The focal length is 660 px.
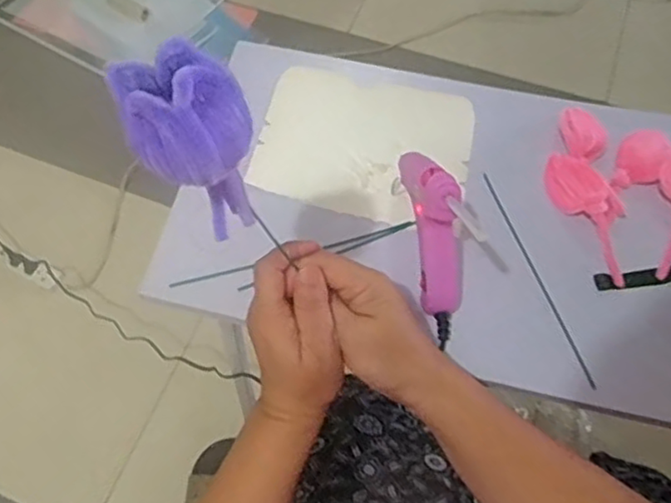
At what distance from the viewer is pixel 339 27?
156.5 cm

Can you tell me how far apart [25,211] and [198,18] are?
1.996 ft

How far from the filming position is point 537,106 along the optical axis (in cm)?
60.7

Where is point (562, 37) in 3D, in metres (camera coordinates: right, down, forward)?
(0.488, -0.466, 1.471)

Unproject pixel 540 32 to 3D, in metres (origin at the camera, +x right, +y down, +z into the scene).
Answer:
(0.446, -0.481, 1.479)

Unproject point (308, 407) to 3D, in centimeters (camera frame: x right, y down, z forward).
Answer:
(-1.9, 10.4, 44.4)

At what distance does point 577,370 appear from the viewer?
0.50 m

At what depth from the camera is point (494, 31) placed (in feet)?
4.91

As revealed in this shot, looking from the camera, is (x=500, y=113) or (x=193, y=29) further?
(x=193, y=29)

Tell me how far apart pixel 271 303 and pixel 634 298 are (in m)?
0.28

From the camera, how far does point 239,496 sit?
426 millimetres

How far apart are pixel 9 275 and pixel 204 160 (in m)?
1.06

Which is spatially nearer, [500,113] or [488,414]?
[488,414]

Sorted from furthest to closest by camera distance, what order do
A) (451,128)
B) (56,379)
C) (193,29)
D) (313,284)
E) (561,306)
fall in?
(193,29) > (56,379) > (451,128) > (561,306) > (313,284)

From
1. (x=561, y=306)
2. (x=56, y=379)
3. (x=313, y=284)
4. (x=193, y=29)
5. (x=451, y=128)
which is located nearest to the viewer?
(x=313, y=284)

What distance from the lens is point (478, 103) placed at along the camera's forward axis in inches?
23.94

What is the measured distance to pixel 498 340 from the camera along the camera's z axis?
0.51 meters

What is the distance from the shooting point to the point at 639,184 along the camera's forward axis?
560mm

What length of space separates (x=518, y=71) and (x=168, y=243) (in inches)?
47.48

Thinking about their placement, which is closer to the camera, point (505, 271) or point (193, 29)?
point (505, 271)

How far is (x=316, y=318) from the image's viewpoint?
42.3 cm

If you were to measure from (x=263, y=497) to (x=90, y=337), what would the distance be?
2.746 feet

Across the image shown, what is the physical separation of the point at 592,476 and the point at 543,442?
0.04 meters
